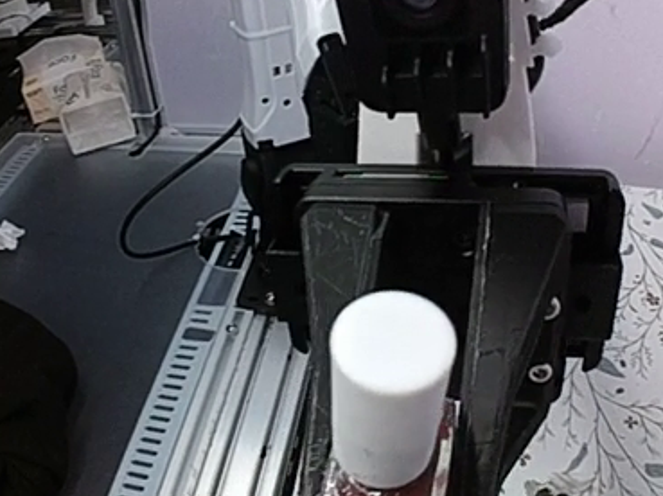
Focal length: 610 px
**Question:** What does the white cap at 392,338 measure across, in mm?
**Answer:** 15

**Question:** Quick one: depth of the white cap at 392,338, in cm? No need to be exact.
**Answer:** 8

